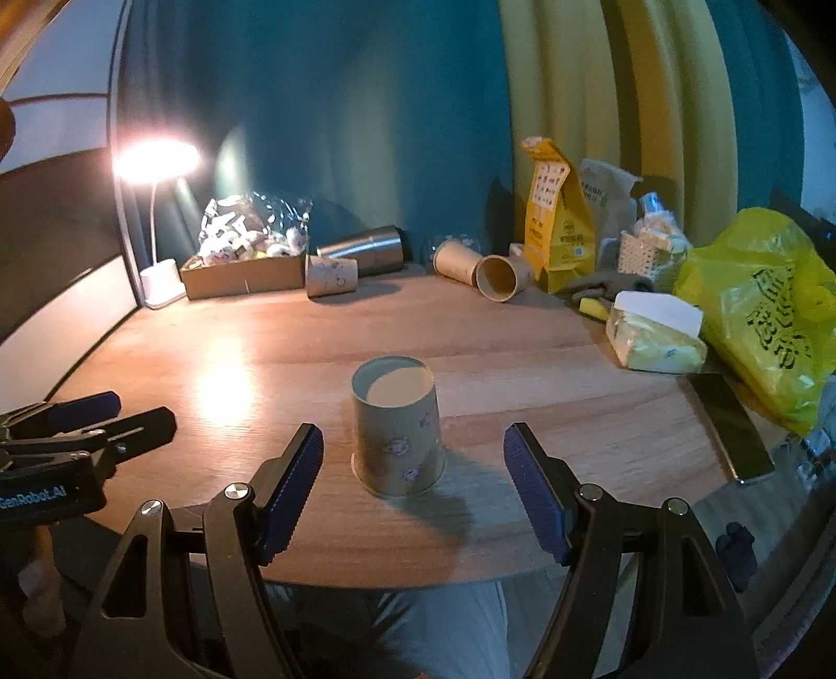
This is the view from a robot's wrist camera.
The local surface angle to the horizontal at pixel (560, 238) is 80°.
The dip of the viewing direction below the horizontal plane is 31°.
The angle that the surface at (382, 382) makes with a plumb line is 89°.
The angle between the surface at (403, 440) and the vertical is 6°.
